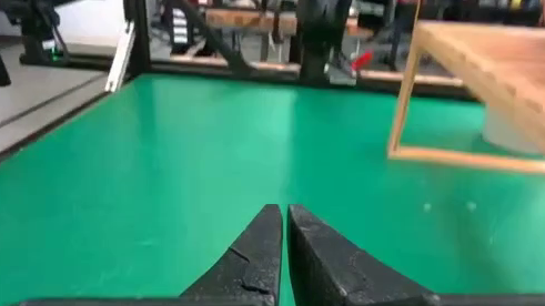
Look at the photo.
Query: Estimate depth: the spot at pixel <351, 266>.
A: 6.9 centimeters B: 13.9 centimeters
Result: A
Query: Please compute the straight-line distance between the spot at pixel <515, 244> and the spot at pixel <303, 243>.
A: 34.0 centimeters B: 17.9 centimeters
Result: A
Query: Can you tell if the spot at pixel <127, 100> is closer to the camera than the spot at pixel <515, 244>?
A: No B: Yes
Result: A
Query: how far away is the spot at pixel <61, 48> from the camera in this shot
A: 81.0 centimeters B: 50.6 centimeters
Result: A
